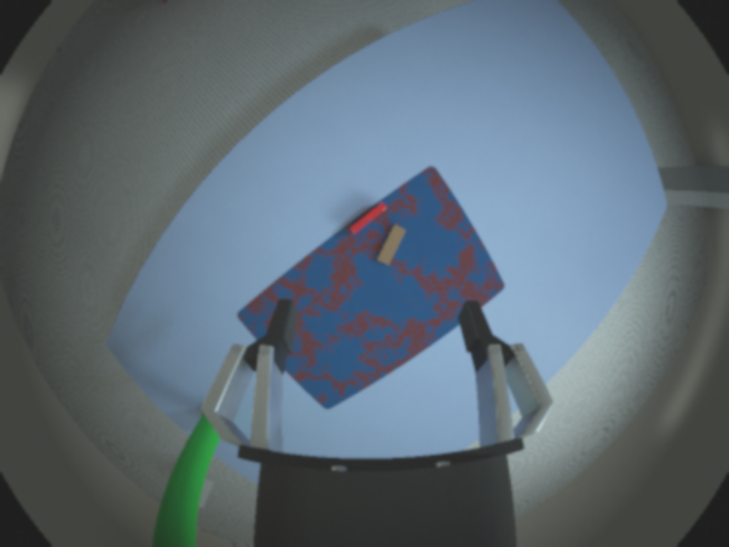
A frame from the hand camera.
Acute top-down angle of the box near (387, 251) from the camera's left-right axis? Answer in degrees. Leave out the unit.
64
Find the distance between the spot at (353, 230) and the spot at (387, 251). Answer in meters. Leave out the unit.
0.074
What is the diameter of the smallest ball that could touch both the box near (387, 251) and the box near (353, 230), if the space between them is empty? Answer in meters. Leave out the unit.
0.032
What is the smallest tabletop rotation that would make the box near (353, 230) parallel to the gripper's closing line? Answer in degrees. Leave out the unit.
40
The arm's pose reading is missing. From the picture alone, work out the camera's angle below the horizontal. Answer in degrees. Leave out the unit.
78
